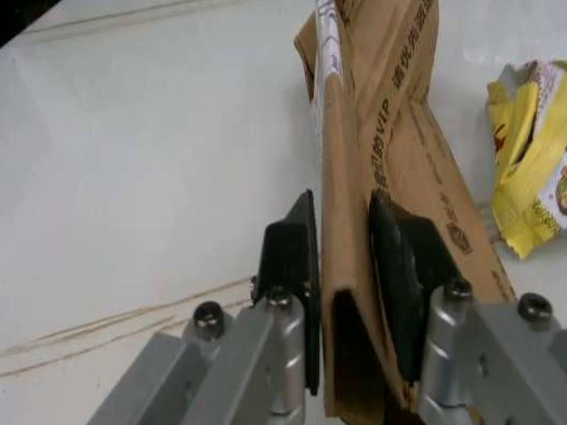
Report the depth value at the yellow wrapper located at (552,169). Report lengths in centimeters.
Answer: roughly 14.5cm
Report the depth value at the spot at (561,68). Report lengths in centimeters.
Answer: roughly 18.3cm
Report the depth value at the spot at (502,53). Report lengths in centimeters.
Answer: roughly 24.8cm
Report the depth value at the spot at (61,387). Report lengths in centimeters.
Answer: roughly 17.1cm
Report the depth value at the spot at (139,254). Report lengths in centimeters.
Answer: roughly 21.0cm
